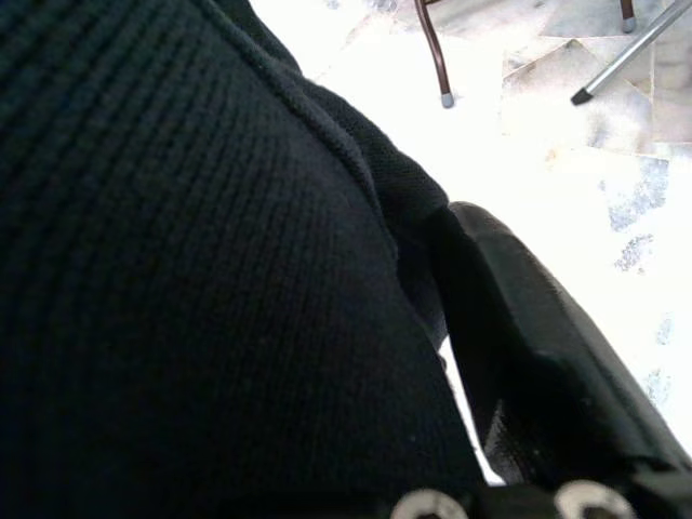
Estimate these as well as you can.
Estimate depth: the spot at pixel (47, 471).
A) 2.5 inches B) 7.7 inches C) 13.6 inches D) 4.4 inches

A

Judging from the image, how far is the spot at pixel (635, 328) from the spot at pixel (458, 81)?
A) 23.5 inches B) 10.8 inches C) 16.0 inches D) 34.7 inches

A

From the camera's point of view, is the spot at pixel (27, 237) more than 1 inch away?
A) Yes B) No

A

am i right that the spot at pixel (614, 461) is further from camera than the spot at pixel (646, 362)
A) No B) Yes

A

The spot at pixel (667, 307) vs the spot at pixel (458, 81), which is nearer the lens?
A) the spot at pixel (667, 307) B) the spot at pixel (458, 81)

A

